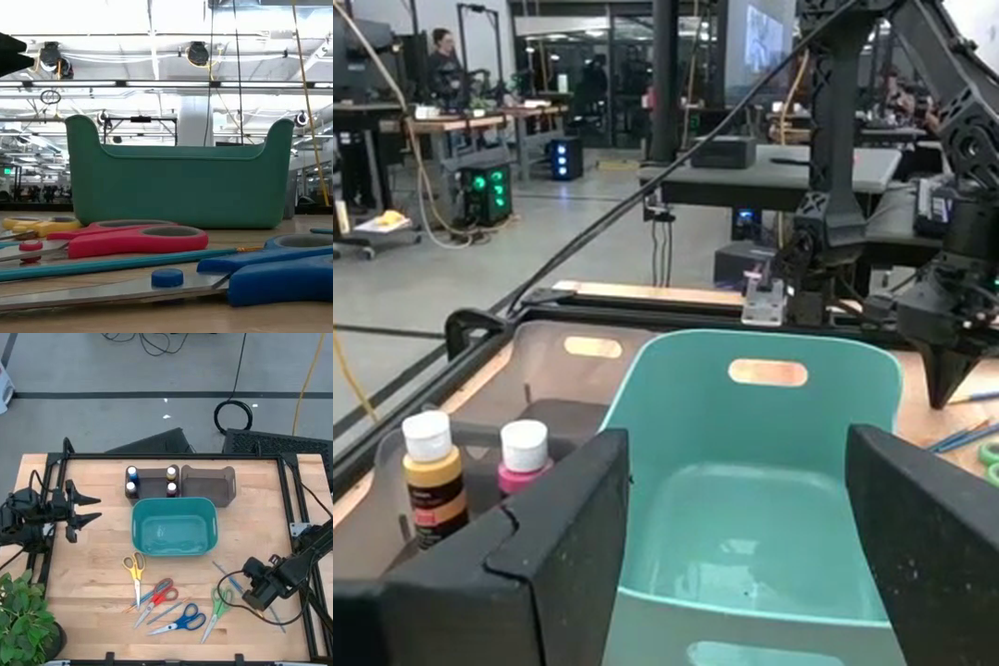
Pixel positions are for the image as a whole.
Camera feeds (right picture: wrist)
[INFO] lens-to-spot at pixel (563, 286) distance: 91.6 centimetres.
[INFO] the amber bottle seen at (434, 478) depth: 37.8 centimetres.
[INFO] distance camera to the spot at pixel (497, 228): 471.2 centimetres.
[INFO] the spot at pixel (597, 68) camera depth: 543.0 centimetres.
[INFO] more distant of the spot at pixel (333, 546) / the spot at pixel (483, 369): The spot at pixel (483, 369).
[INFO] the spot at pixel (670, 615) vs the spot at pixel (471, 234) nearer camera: The spot at pixel (670, 615).
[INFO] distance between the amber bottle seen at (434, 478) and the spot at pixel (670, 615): 21.5 centimetres.
